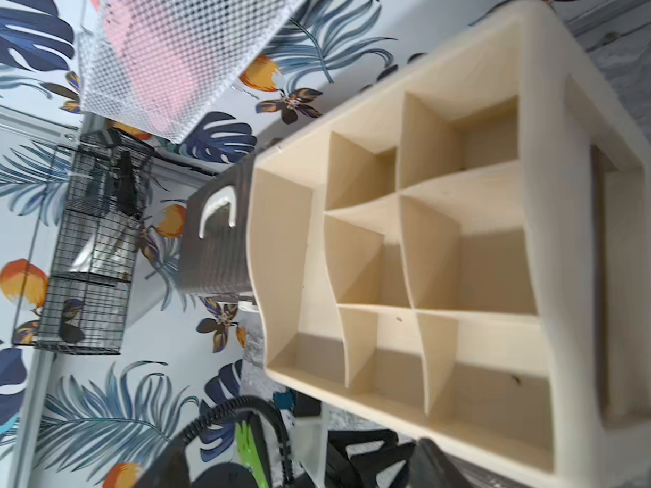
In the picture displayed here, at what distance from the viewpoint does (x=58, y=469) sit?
0.60 metres

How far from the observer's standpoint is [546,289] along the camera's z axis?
124mm

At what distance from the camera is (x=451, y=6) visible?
0.42 meters

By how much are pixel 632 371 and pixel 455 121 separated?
140mm

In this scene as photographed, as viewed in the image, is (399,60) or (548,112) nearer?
(548,112)

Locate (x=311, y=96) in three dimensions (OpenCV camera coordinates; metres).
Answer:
(-0.025, -0.217, 0.574)

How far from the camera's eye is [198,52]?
29.7cm

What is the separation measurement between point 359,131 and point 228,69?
0.15m

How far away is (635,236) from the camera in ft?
0.62

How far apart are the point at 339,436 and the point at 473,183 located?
0.28 metres

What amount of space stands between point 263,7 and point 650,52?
1.139 ft

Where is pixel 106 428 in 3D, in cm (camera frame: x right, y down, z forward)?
(-43.0, 33.7, 66.0)

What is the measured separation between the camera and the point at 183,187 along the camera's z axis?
82.9 cm

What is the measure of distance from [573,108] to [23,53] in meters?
0.65

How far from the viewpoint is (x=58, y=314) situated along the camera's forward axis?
60.7 centimetres

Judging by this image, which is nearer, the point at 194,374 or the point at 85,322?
the point at 85,322

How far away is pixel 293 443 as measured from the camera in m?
0.33

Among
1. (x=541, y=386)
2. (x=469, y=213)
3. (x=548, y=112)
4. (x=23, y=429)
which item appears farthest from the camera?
(x=23, y=429)

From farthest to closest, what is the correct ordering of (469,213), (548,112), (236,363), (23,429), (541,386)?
(236,363) > (23,429) > (469,213) > (541,386) > (548,112)

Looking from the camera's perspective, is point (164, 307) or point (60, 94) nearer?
point (60, 94)

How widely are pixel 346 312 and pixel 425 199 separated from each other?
0.08 m

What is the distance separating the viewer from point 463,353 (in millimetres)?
176

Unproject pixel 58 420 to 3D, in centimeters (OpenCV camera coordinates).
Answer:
(-49.1, 30.3, 61.4)
